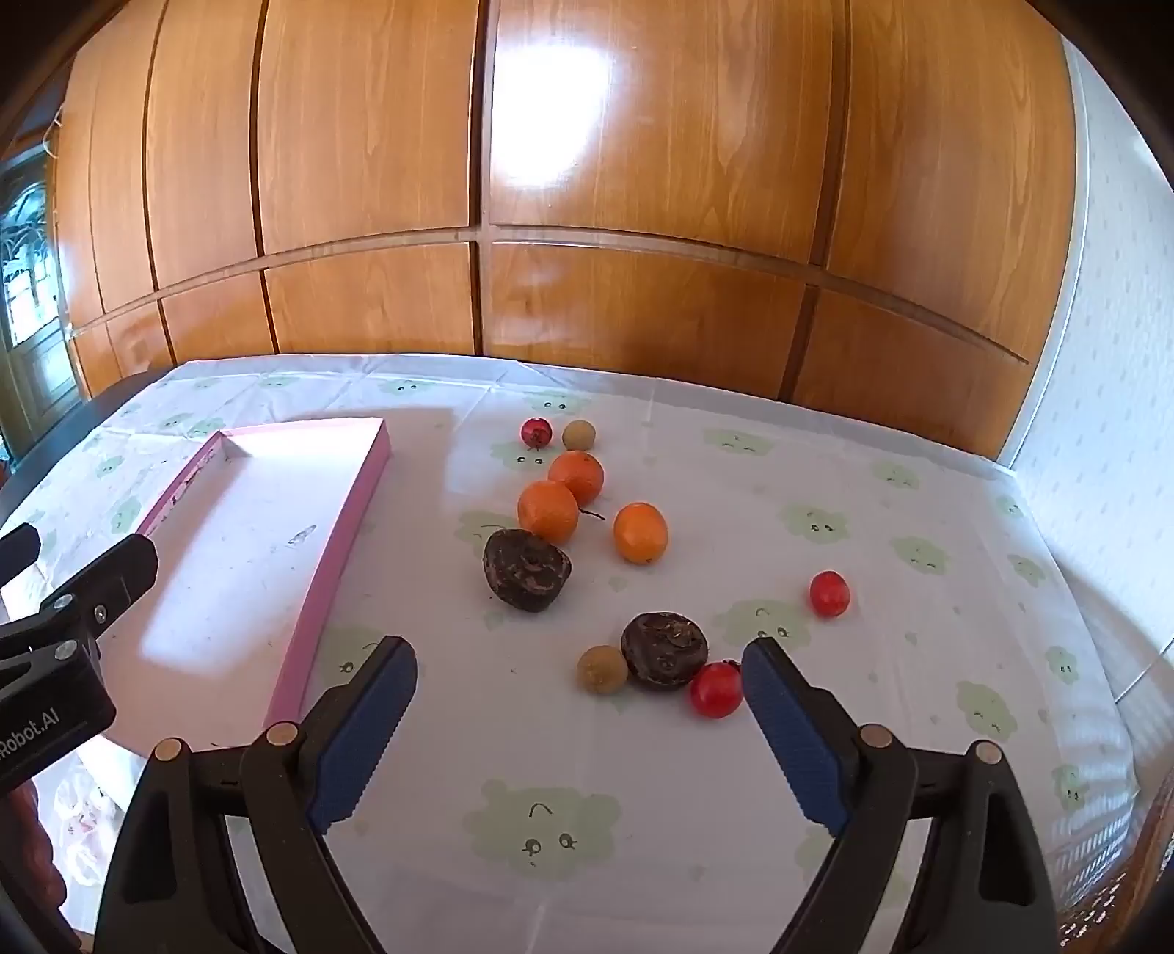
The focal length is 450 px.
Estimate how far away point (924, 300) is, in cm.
36.9
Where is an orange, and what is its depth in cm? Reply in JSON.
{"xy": [642, 531], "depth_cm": 27.4}
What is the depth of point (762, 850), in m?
0.148
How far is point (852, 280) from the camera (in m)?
0.388
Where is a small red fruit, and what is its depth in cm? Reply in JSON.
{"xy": [536, 432], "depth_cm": 36.4}
